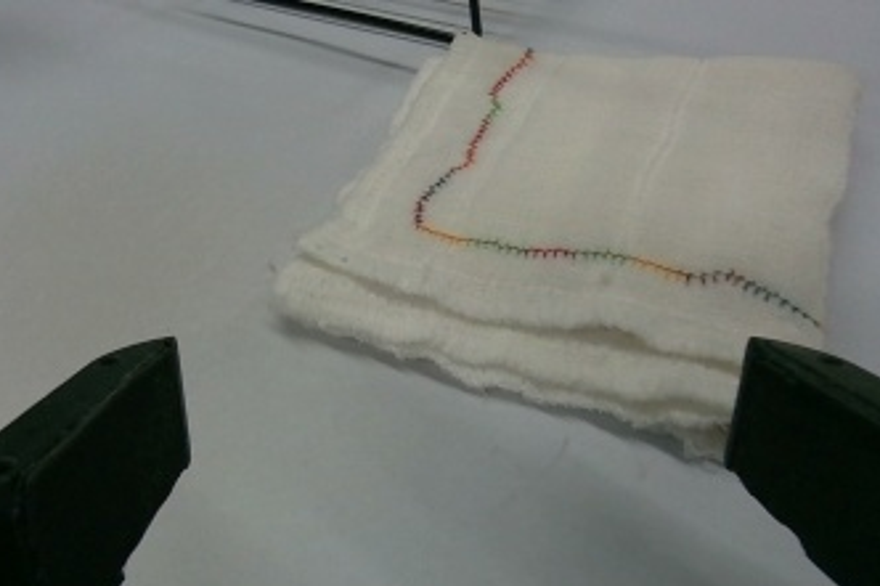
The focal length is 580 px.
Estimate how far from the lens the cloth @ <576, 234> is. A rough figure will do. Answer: 16 centimeters
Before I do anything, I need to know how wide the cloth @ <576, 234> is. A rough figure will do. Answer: 14 centimeters
